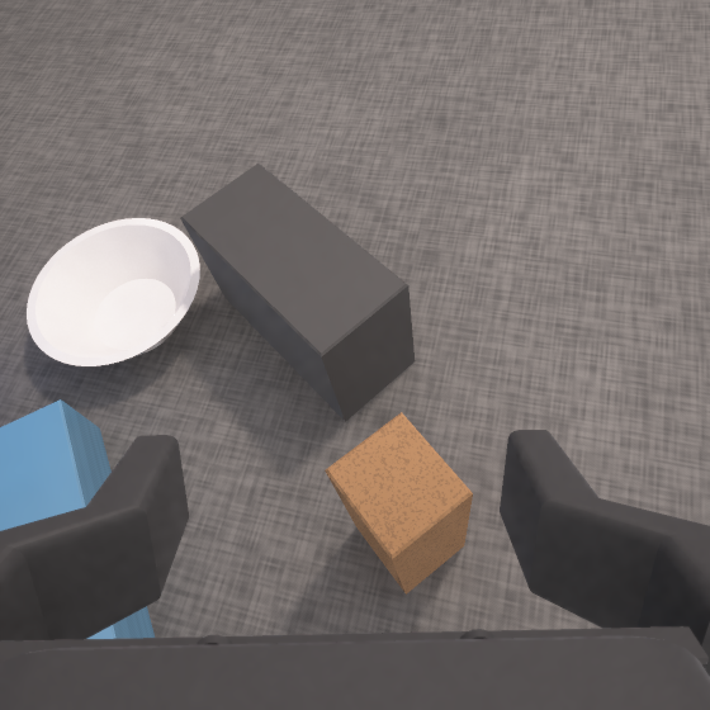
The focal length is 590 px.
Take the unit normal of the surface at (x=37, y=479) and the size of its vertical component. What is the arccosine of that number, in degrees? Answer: 0
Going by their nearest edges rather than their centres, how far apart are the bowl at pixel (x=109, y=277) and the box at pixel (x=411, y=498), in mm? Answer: 111
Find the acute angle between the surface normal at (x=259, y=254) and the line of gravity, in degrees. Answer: 0
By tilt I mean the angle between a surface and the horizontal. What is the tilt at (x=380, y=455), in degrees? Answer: 0
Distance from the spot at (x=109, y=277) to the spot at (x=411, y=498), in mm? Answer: 209
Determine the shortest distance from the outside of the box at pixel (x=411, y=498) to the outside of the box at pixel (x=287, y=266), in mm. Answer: 38
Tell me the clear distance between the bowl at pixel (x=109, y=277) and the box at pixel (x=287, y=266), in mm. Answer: 4
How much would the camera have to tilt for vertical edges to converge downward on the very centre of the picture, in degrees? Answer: 30
